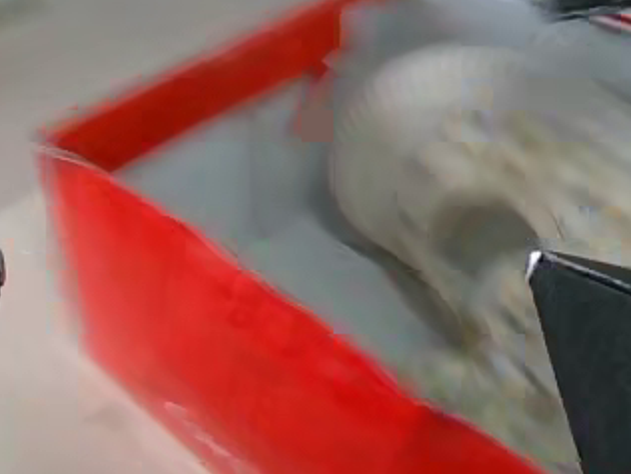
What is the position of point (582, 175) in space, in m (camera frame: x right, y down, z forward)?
(0.061, -0.014, 0.192)

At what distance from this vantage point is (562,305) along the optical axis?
0.10m

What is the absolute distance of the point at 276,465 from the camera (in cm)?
16.8

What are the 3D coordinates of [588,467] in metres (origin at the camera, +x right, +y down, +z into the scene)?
(0.031, 0.027, 0.095)

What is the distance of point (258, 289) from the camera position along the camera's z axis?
14.0cm

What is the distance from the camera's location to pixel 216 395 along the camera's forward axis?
169 mm

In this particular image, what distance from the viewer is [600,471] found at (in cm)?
9.2

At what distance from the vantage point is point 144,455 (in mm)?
186

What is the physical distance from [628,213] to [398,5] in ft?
0.37

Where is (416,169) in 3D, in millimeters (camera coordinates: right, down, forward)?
(27, -18, 218)

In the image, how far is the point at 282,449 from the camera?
6.43 inches

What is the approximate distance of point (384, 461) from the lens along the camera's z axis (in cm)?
14.0

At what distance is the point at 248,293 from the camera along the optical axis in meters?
0.14
